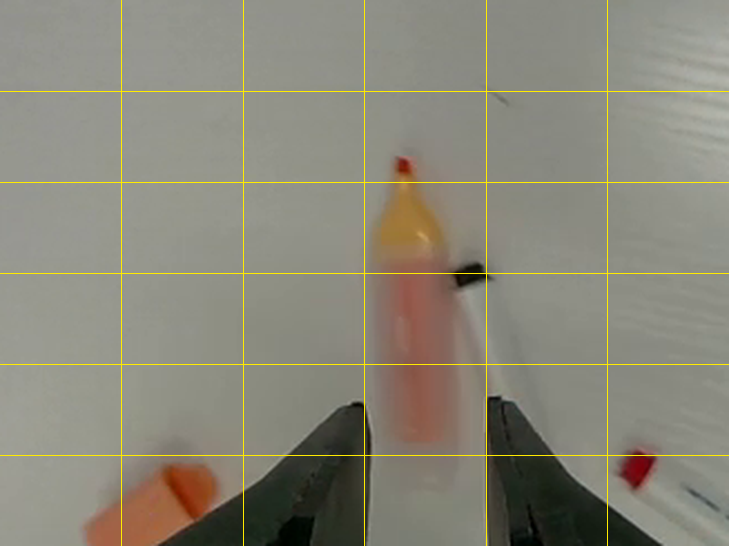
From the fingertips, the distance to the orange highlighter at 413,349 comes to 4.7 inches.
